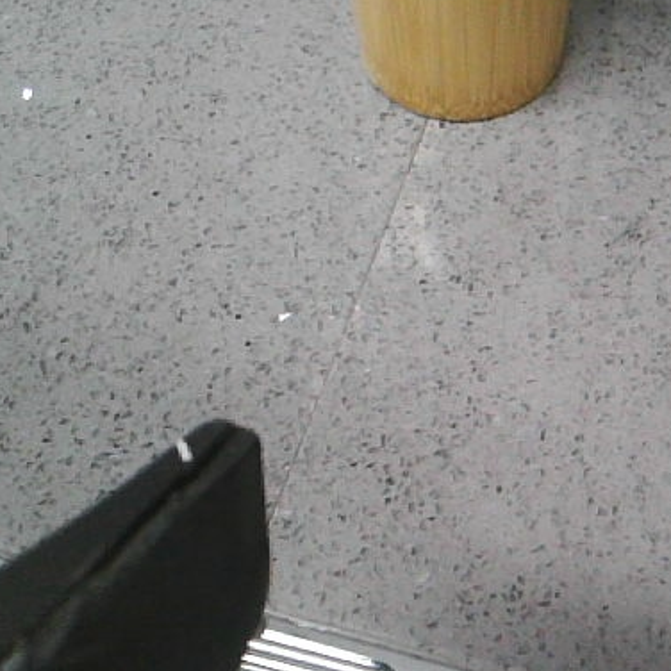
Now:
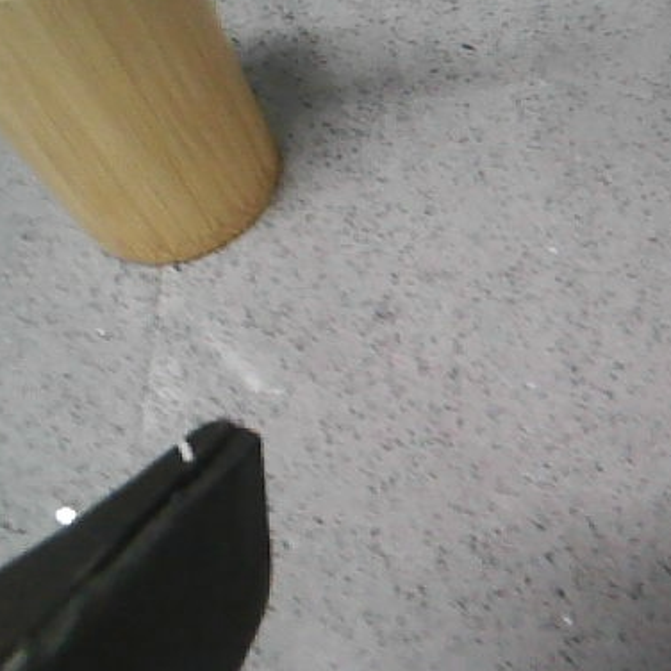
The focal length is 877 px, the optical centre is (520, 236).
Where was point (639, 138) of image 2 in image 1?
out of view
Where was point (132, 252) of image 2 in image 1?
[408, 94]
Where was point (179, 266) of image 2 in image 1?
[444, 124]
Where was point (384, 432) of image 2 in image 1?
[609, 346]
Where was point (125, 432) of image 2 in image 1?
[358, 259]
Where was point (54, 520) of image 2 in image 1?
[274, 317]
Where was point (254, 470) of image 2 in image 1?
on the gripper
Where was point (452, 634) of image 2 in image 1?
[636, 566]
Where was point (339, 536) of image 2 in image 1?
[543, 430]
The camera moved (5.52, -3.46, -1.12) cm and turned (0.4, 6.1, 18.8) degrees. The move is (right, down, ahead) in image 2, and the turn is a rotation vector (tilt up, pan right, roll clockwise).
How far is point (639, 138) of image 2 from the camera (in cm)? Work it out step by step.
Same point in image 1: out of view, so can't triangulate
Depth ~ 35.6 cm
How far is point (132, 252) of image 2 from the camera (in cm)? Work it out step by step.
Same point in image 1: (408, 94)
Lens distortion: small
With the camera's turn undone = (408, 94) rotated by (-0.4, -6.1, -18.8) degrees = (273, 157)
Disparity in x = 273 - 132 = 141 px
Pixels from centre = 273 - 520 = -247 px
Depth = (focal length * move right - pixels from centre * move ahead) / disparity = (877 * 5.52 - (-247) * (-1.12)) / 141 = (4841.04 - 276.64) / 141 = 4564.4 / 141 = 32.4 cm
